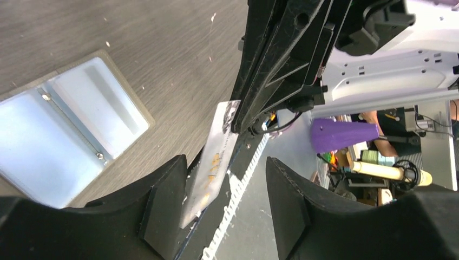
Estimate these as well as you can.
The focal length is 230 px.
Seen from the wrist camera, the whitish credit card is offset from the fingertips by 0.3 inches to the left.
